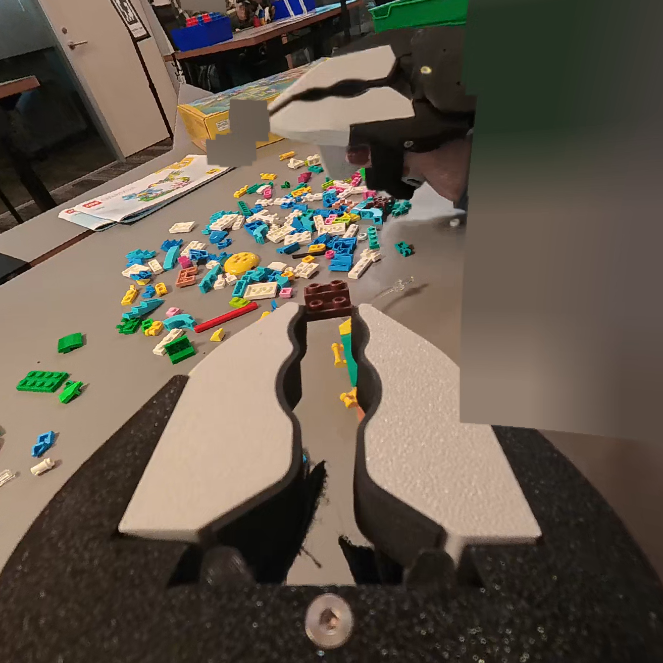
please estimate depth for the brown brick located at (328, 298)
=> around 14.1 cm
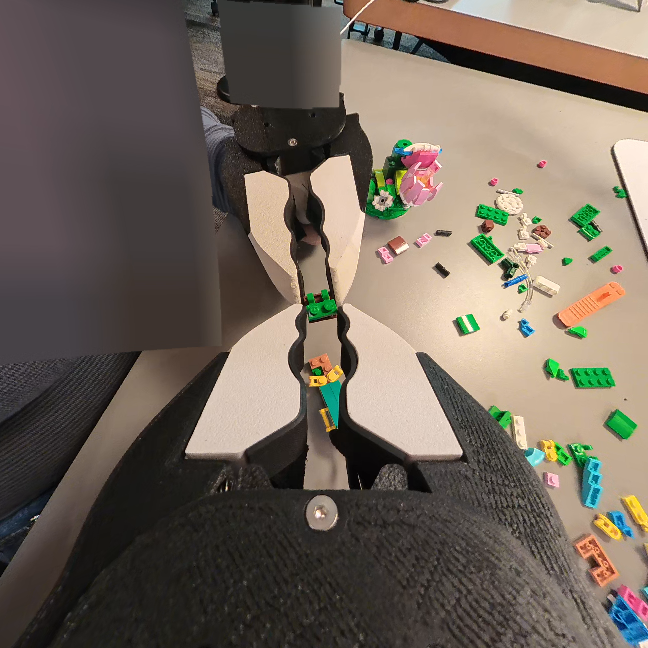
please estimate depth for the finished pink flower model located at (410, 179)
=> around 24.3 cm
